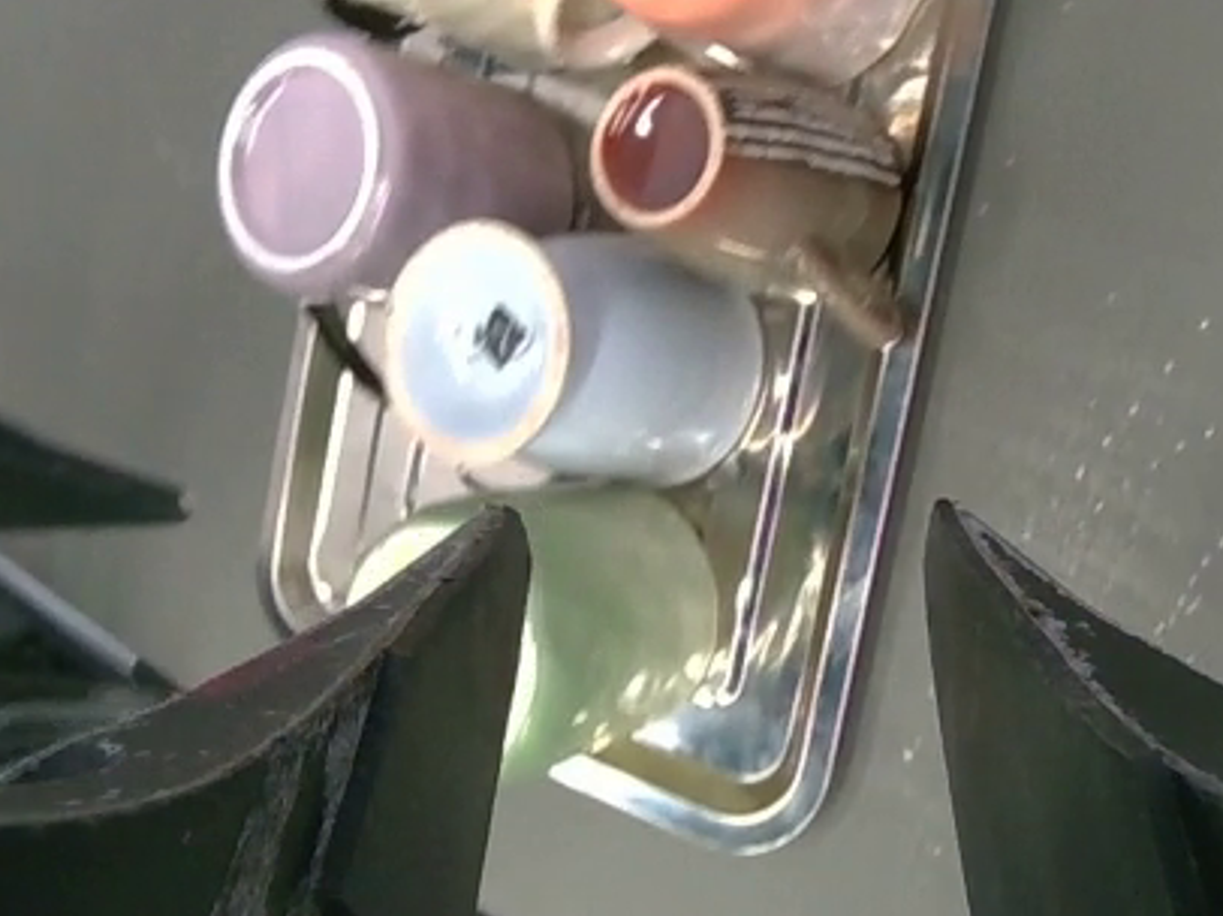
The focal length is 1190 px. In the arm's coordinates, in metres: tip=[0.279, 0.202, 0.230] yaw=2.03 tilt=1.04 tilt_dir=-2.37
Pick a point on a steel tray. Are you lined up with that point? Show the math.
Steel tray: at (733, 772)
Where the gripper would land, going straight down: (1076, 506)
Gap right in the image ≈ -0.114 m
Gap up in the image ≈ -0.090 m
Image right, in the arm's axes = (cos(yaw), sin(yaw)) = (cos(2.03), sin(2.03)) = (-0.443, 0.896)
Image up, in the arm's axes = (-sin(yaw), cos(yaw)) = (-0.896, -0.443)
Move = gap right · image right + gap up · image up = -0.114 · (-0.443, 0.896) + (-0.090) · (-0.896, -0.443) = (0.131, -0.062) m
New position = tip + move = (0.279, 0.202) + (0.131, -0.062) = (0.410, 0.140) m
Length of the move = √(0.131² + (-0.062)²) = 0.145 m
Lined up (within 0.02 m)? 0.145 ≥ 0.02, so no
